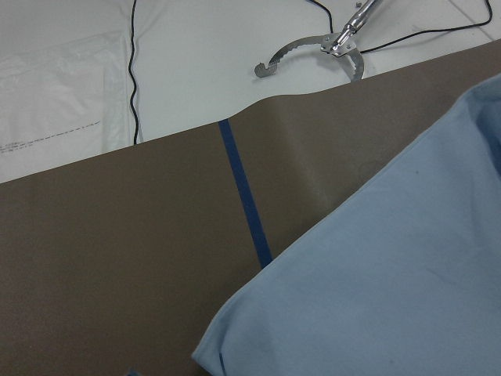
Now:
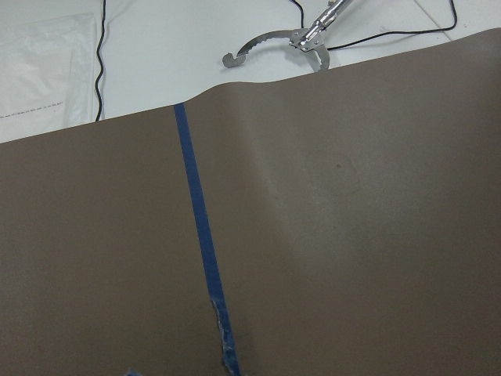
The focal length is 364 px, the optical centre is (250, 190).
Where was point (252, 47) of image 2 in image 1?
[283, 55]
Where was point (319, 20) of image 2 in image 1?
[350, 24]
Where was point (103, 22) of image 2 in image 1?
[132, 38]
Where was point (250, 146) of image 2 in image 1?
[300, 161]
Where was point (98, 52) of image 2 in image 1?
[129, 69]
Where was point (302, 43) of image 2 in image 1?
[334, 48]
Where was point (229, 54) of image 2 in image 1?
[261, 64]
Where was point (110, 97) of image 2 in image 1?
[146, 114]
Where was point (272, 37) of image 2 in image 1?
[302, 44]
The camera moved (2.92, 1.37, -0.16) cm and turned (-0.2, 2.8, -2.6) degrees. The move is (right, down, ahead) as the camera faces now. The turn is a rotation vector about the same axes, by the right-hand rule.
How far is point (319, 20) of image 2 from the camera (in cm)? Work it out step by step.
In image 1: (350, 24)
Lens distortion: small
With the camera's turn undone = (350, 24) rotated by (0.2, -2.8, 2.6) degrees = (339, 29)
Shift in x = 339 - 319 = 20 px
Pixels from centre = 339 - 250 = 89 px
Depth = (focal length * move right - pixels from centre * move ahead) / shift = (364 * 2.92 - 89 * (-0.16)) / 20 = (1062.88 - (-14.24)) / 20 = 1077.12 / 20 = 53.9 cm
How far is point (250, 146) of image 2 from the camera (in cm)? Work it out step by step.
In image 1: (300, 161)
Lens distortion: small
With the camera's turn undone = (300, 161) rotated by (0.2, -2.8, 2.6) degrees = (283, 162)
Shift in x = 283 - 250 = 33 px
Pixels from centre = 283 - 250 = 33 px
Depth = (focal length * move right - pixels from centre * move ahead) / shift = (364 * 2.92 - 33 * (-0.16)) / 33 = (1062.88 - (-5.28)) / 33 = 1068.16 / 33 = 32.4 cm
